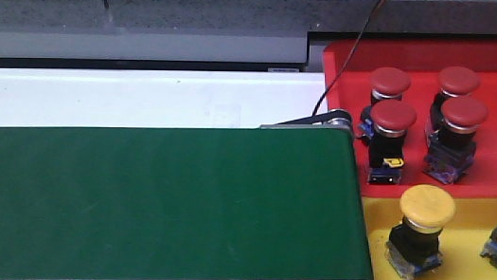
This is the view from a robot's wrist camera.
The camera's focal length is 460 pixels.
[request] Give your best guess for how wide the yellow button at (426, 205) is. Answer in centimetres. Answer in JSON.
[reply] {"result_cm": 3.6}
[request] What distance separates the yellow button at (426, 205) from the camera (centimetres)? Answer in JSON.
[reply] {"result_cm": 32.3}
